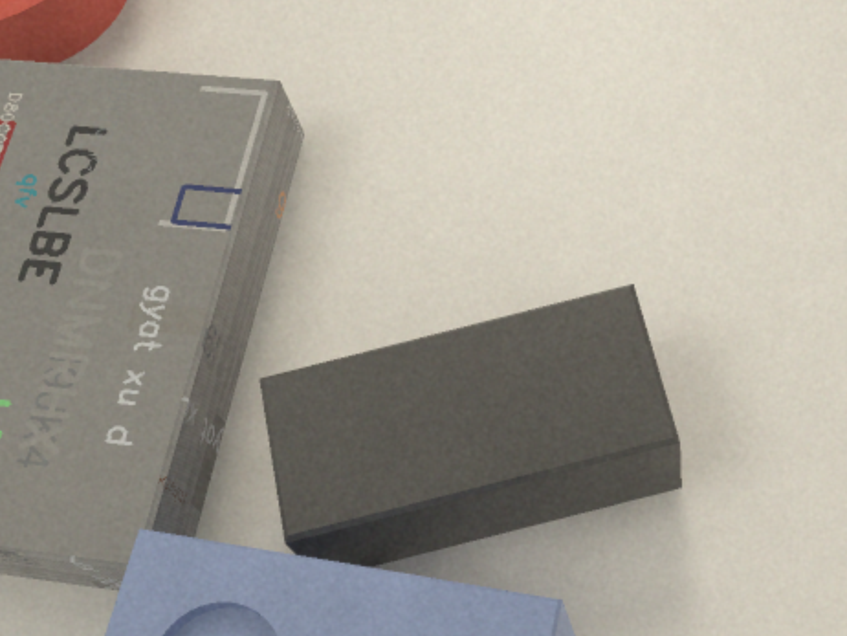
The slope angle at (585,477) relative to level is 90 degrees.
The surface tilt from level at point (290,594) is 0 degrees.
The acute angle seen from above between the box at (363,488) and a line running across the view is 11 degrees.
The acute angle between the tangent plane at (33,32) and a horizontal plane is 85 degrees.
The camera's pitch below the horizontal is 61 degrees.
